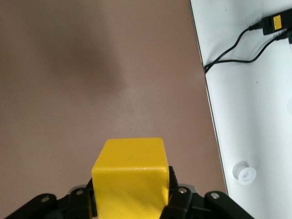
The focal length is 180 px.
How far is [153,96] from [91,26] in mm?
204

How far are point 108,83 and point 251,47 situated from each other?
15.29 inches

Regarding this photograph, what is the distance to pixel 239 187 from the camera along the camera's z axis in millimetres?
539

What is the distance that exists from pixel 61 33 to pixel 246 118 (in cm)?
51.3

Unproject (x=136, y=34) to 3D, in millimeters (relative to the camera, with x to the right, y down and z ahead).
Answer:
(-25, -170, 395)

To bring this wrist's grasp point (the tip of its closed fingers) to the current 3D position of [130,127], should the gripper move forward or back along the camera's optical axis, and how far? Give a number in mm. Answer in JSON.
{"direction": "forward", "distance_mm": 268}

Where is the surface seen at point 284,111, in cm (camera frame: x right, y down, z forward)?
(41.1, 0.4, 52.3)

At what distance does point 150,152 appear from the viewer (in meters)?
0.135

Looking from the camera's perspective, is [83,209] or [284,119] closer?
[83,209]

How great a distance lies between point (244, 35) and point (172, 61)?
20.8 cm

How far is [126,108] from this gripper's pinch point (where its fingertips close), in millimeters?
268

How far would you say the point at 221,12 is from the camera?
43.2 cm

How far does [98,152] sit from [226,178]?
0.381 m

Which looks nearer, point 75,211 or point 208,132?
point 75,211

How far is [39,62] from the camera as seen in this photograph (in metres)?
0.365

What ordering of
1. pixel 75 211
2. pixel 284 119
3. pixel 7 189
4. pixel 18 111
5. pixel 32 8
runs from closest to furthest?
pixel 75 211, pixel 32 8, pixel 18 111, pixel 7 189, pixel 284 119

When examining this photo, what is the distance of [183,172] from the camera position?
487 millimetres

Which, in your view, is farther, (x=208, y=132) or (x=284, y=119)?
(x=284, y=119)

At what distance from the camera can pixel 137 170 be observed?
0.376 ft

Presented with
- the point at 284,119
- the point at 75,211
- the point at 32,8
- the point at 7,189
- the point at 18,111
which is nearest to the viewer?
the point at 75,211

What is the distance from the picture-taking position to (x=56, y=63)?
0.372 metres

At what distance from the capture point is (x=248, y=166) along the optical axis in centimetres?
52.7

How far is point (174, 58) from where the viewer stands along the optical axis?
0.423m

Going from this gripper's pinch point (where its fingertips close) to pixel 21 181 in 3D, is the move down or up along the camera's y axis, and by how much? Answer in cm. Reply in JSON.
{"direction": "down", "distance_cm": 10.2}

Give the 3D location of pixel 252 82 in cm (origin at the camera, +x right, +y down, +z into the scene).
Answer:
(29.3, -7.6, 48.4)

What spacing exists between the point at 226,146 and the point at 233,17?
0.342 m

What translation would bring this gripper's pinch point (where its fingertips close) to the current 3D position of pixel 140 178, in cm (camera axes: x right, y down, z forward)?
(0.6, -1.5, -5.0)
